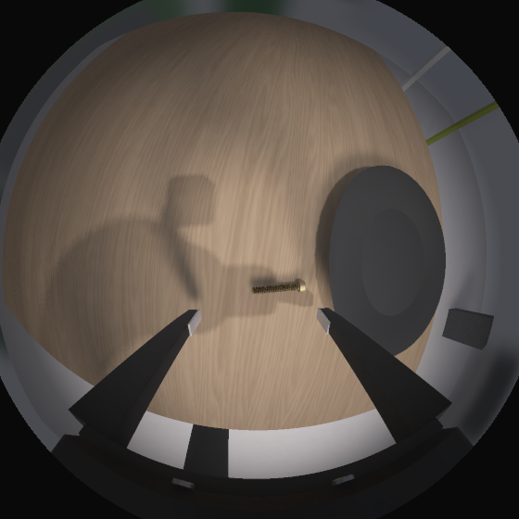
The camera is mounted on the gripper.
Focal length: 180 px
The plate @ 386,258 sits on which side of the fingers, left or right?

Right

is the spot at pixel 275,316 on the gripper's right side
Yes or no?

Yes

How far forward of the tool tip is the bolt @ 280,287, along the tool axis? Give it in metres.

Approx. 0.013 metres

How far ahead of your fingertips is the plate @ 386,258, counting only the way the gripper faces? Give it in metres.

Approx. 0.031 metres

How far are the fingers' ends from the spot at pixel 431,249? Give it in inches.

Approx. 9.4 inches

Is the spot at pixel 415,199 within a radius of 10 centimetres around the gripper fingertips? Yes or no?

No

